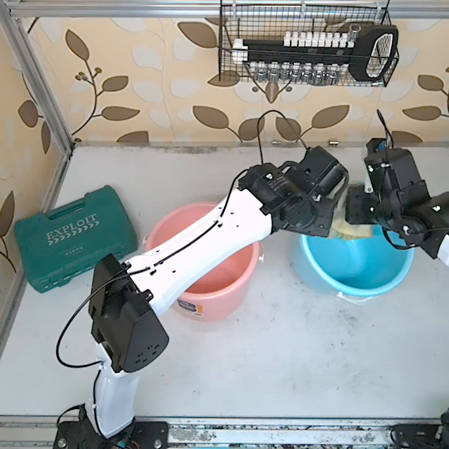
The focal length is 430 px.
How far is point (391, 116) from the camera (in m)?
1.187
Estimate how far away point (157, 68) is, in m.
1.069
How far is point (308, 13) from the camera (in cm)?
92.8
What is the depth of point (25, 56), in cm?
101.4
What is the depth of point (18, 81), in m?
1.052
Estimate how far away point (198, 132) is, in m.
1.213
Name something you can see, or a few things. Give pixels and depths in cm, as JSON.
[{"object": "black socket holder rail", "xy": [322, 57], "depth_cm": 87.1}, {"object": "green tool case", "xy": [57, 245], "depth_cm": 96.2}]
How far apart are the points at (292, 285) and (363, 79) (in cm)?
47.3
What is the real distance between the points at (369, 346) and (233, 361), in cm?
28.1
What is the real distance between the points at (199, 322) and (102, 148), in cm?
59.9
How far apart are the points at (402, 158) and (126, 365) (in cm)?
44.6
